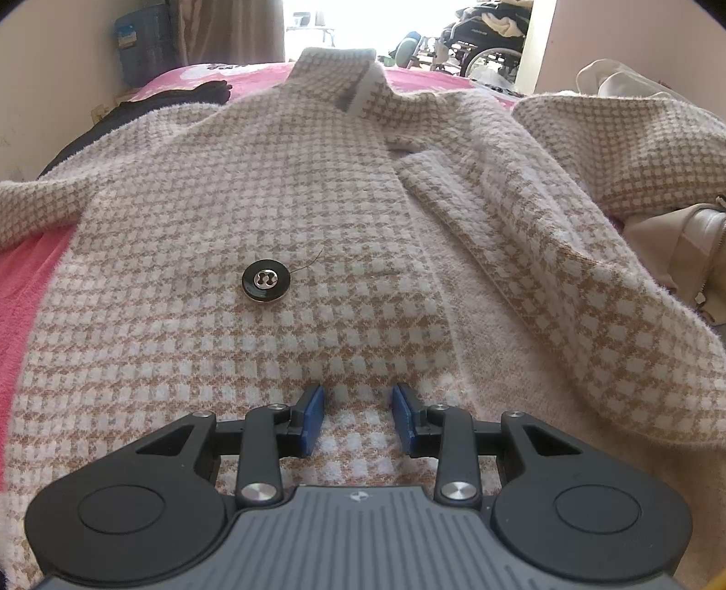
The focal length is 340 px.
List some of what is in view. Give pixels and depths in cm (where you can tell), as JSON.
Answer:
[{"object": "black garment", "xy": [170, 96], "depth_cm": 36.9}, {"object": "beige bag", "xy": [683, 249]}, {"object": "black button", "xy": [265, 281], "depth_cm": 15.9}, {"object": "collar", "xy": [344, 75], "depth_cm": 31.9}, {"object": "pink blanket", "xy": [24, 291]}]

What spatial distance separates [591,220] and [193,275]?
22.8cm

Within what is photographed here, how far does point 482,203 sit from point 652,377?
0.518 ft

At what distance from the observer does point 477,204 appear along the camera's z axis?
8.65 inches

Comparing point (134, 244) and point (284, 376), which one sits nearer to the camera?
point (284, 376)

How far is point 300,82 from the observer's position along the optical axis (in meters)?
0.32

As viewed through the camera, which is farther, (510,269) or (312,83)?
(312,83)

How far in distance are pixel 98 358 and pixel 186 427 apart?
0.10m

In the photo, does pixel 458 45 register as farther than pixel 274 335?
Yes

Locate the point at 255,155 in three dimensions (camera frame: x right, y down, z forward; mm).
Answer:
(-87, -114, 251)

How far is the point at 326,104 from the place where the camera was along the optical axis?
31.0 cm

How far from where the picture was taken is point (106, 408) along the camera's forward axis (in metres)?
0.11

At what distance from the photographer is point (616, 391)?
0.387 ft

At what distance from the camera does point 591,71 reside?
31.8 centimetres

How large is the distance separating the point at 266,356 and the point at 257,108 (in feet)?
0.90

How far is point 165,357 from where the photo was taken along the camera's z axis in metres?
0.13

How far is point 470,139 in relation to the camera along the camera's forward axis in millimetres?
264

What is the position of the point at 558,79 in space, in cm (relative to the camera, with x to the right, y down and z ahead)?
(86.5, -97.4, 110.4)
